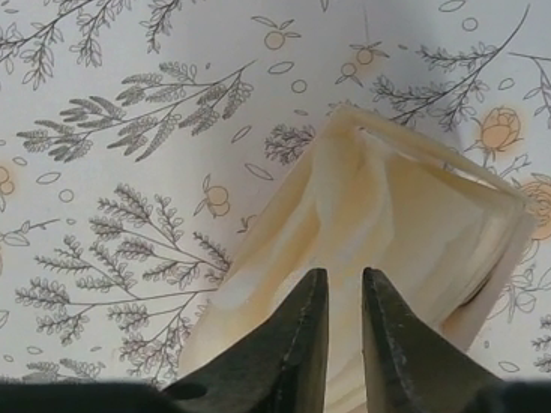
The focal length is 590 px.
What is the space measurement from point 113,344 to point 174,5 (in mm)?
157

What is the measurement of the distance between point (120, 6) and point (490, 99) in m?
0.17

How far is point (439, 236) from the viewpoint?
18.2 centimetres

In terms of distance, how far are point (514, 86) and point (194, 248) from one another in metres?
0.16

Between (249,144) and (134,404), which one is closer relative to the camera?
(134,404)

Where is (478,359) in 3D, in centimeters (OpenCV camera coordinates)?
(9.3, 7.0, 25.9)

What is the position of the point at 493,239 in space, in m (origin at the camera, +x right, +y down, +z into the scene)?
(0.066, 0.010, 0.171)

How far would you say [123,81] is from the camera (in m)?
0.27

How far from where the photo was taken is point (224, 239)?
271mm

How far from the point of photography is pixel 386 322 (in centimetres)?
10.4

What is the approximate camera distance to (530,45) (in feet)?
0.80

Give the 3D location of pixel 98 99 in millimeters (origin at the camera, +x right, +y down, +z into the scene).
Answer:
(-78, -47, 274)

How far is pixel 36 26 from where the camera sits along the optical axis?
0.28 metres

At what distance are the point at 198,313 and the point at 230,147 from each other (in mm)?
77

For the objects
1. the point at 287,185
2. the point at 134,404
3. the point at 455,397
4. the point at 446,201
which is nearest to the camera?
the point at 134,404

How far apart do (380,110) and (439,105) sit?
26mm

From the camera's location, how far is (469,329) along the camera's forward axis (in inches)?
7.03

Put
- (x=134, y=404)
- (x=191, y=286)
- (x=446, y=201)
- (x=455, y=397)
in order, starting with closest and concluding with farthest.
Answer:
(x=134, y=404) → (x=455, y=397) → (x=446, y=201) → (x=191, y=286)

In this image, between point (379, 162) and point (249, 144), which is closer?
point (379, 162)

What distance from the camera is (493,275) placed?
17.3 centimetres

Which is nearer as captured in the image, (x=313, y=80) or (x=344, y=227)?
(x=344, y=227)

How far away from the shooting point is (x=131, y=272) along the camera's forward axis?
279 millimetres

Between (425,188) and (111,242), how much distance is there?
0.508 feet
